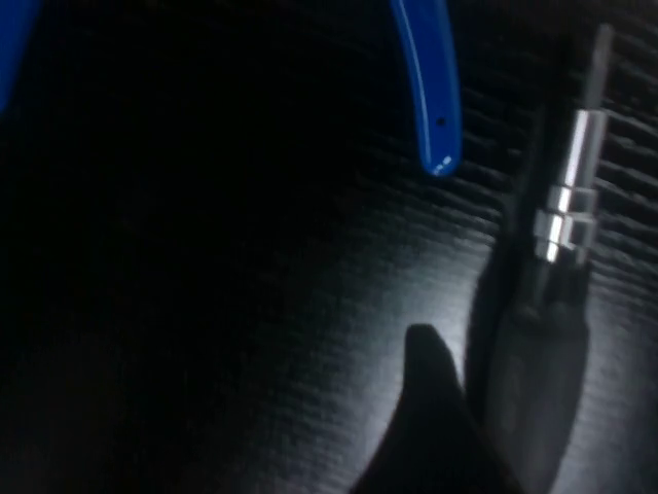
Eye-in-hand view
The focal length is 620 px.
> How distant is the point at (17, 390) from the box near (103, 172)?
No box in this image
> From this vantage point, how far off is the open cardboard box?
Not visible
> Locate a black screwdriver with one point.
(560, 226)
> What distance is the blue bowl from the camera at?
No blue bowl in this image
